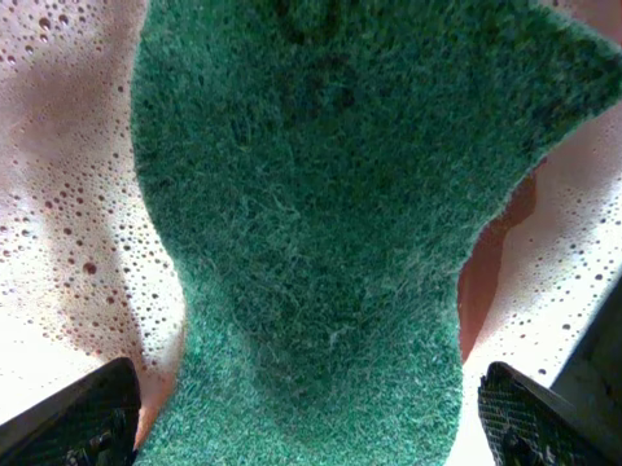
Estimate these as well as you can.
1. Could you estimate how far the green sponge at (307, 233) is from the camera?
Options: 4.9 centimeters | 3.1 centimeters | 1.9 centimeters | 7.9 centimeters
7.9 centimeters
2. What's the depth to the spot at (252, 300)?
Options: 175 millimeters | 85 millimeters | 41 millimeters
85 millimeters
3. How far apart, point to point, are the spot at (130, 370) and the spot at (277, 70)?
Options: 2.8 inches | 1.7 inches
2.8 inches
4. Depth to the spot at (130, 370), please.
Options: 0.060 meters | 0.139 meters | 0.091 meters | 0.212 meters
0.091 meters
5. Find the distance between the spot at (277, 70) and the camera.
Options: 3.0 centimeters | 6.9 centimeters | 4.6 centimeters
6.9 centimeters
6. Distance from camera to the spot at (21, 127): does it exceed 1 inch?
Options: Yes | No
Yes
